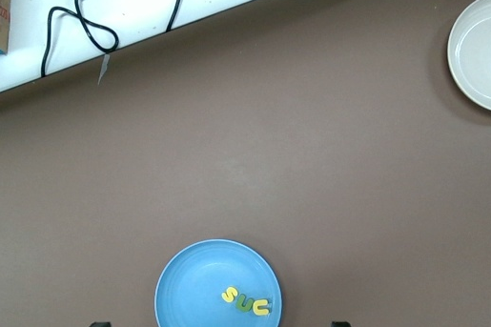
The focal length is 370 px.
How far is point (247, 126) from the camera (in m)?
0.605
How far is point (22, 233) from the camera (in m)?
0.615
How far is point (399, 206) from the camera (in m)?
0.585
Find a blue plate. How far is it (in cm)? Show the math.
Position in the image: (218, 326)
Endpoints: (154, 303), (280, 303)
Size in the image = 280 − 154 = 126 px
Actual size ≈ 19.6 cm
Depth = focal length × actual size ÷ size in the image = 370 × 19.6 ÷ 126 = 57.6 cm
